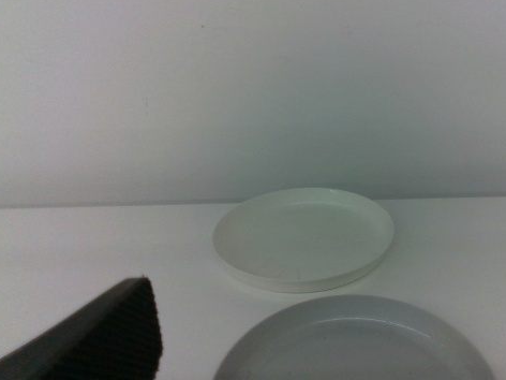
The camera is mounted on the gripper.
Gripper needs to go left or right to reach the cream-white bowl @ (304, 251)?

left

How far away from the viewer does the cream-white bowl @ (304, 251) sit?

19 inches

wrist cam: the grey bowl @ (352, 339) above or below the jaws' center line, how far

down by 6 inches

